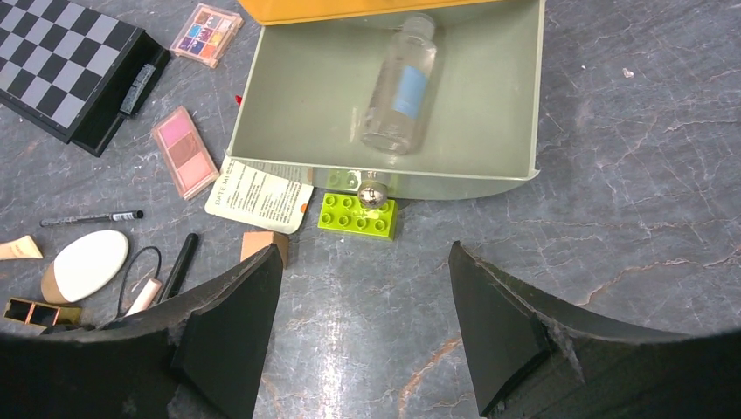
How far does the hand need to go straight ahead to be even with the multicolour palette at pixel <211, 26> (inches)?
14.7 in.

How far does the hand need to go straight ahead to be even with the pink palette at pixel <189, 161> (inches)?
8.3 in.

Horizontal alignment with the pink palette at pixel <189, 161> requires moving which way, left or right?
Left.

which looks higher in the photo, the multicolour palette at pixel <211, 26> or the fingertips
The multicolour palette at pixel <211, 26>.

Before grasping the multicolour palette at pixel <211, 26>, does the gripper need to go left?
Yes.

